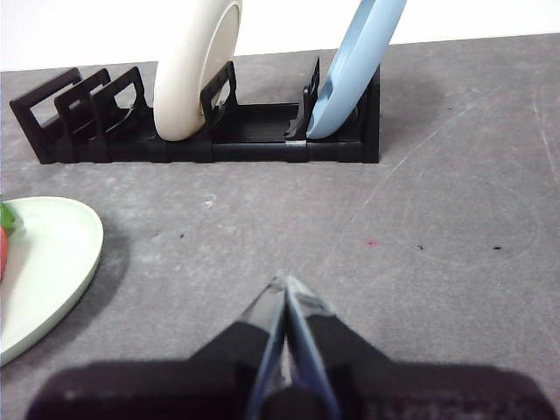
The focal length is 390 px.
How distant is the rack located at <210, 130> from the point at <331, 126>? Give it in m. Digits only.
0.139
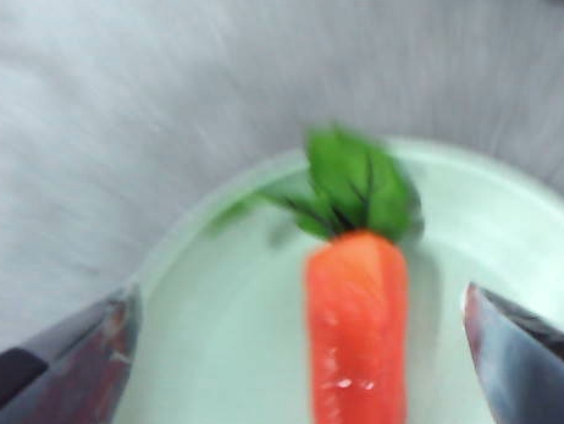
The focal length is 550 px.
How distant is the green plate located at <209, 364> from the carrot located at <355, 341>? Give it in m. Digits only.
0.076
